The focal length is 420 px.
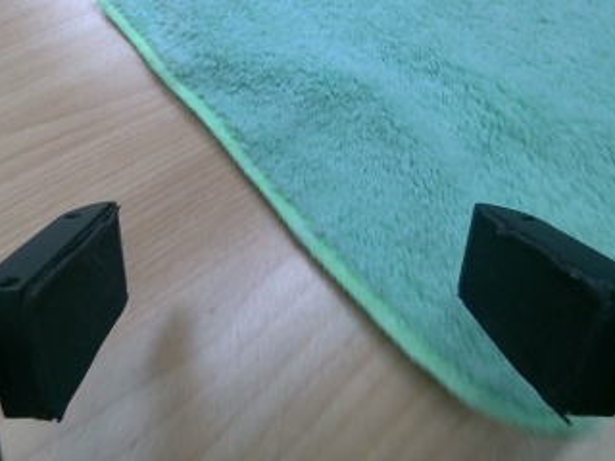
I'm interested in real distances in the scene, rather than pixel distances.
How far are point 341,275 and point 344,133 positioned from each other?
5.6 cm

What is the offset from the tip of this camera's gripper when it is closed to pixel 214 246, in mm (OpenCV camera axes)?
(-29, 3, 20)

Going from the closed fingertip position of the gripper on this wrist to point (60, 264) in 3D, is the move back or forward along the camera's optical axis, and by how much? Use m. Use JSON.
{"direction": "back", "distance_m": 0.042}

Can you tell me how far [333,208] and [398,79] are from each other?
66mm

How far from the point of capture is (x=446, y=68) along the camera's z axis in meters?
0.173

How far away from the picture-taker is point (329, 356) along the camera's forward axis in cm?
11.9

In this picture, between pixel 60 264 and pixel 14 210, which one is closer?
pixel 60 264

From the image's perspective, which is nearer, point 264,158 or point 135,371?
point 135,371

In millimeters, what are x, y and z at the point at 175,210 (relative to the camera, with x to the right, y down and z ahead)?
(-45, -7, 137)

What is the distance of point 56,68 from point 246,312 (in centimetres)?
13.4

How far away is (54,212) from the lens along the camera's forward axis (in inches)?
5.29

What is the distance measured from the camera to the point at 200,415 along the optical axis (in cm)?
10.9

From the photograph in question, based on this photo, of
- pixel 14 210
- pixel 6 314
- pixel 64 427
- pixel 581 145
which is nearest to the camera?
pixel 6 314

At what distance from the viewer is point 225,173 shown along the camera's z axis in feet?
0.475

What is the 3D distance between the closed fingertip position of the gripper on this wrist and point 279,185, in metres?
0.037

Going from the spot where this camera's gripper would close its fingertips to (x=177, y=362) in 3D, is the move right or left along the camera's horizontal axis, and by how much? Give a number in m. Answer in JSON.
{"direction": "left", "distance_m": 0.036}

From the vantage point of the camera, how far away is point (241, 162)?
0.483ft

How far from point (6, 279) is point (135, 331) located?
60 millimetres

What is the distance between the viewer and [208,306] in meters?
0.123

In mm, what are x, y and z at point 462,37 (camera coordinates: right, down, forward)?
(65, -82, 182)

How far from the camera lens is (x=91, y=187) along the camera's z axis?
0.140 metres

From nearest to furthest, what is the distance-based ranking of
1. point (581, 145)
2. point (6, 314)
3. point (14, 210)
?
point (6, 314)
point (14, 210)
point (581, 145)

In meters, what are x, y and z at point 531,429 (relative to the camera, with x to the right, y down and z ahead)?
(0.058, 0.052, 0.113)

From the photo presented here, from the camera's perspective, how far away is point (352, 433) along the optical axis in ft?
0.361

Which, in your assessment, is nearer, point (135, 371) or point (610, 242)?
point (135, 371)

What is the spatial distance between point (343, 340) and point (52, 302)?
0.257 ft

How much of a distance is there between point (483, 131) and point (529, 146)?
0.64 inches
